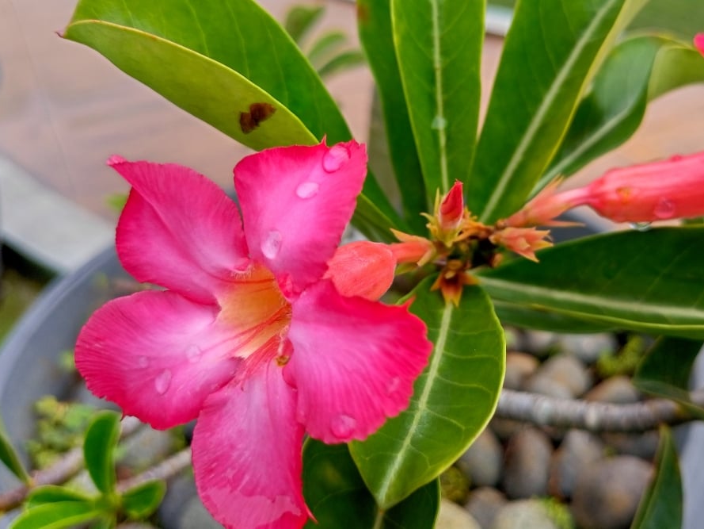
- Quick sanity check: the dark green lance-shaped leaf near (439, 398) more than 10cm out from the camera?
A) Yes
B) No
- A)
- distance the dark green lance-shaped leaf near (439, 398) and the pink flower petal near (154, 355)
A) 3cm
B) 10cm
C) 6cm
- C)
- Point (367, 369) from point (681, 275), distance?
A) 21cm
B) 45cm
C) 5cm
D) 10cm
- D)
